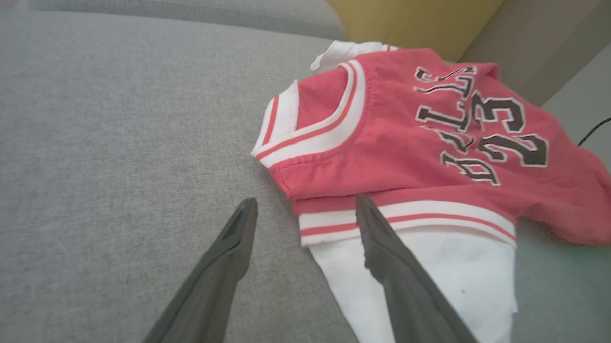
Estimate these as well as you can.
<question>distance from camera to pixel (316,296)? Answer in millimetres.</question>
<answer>Somewhere near 116 mm.</answer>
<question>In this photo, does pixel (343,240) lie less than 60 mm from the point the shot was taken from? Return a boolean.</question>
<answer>false</answer>
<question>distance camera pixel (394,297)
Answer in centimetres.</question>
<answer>6.9 cm or so.</answer>
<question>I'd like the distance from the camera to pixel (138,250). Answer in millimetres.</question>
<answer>Depth: 105 mm.</answer>
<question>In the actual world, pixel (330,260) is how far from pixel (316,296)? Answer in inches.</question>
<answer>Around 0.8 in.</answer>
